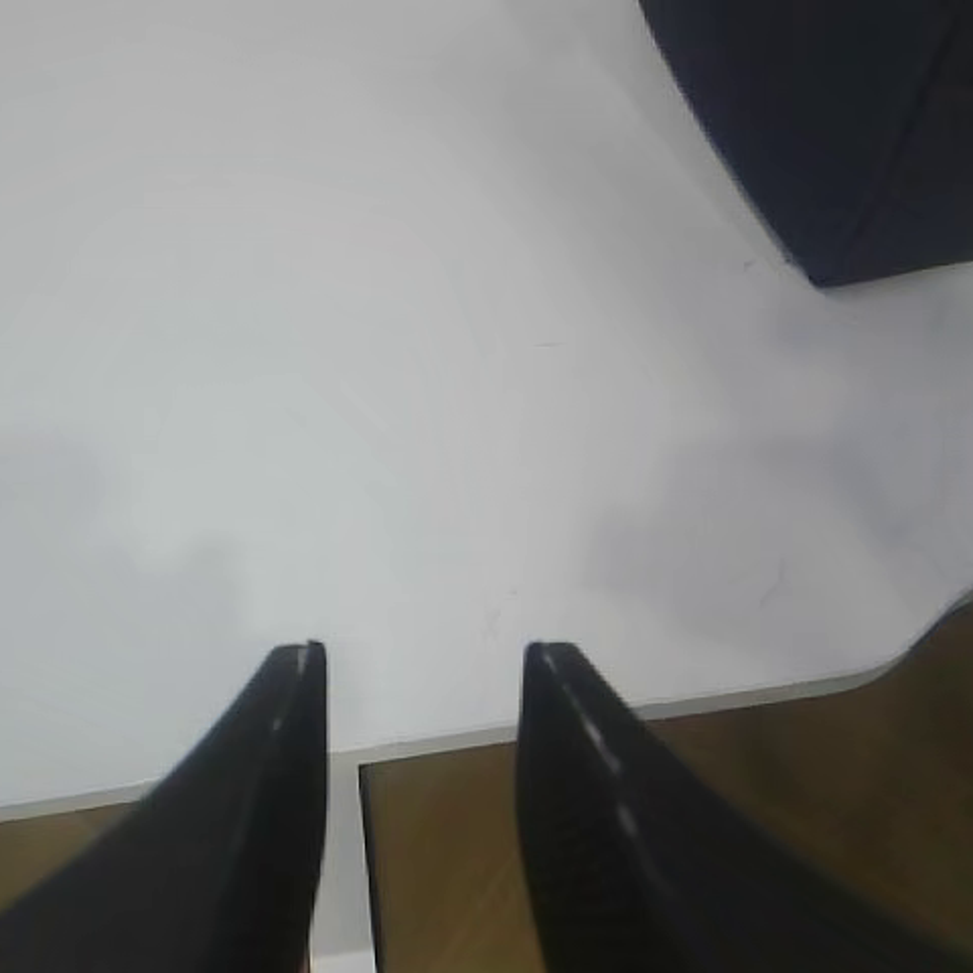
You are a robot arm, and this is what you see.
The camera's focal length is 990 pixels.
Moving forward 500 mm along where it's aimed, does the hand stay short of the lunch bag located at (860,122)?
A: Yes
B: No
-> B: No
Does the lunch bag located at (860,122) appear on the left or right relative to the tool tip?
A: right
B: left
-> A: right
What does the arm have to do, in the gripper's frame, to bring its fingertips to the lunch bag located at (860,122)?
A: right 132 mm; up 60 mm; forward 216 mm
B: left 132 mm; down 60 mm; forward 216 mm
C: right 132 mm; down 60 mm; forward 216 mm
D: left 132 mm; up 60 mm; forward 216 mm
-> A: right 132 mm; up 60 mm; forward 216 mm
